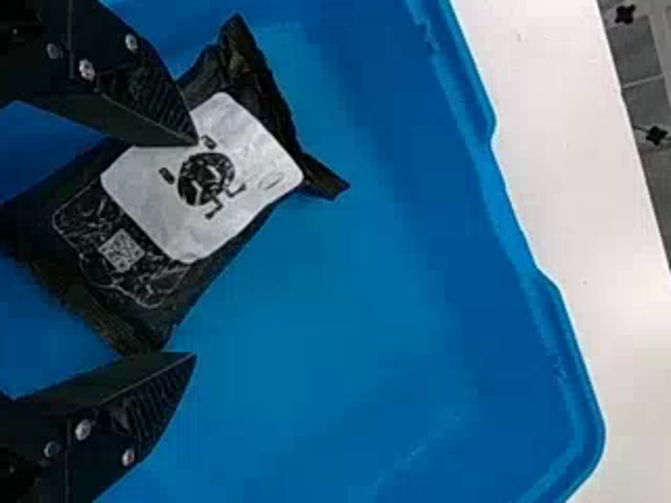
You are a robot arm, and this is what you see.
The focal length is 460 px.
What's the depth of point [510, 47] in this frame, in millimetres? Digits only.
295

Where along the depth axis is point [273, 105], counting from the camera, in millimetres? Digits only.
195

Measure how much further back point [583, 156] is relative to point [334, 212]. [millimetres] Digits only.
71

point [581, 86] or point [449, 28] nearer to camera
point [449, 28]

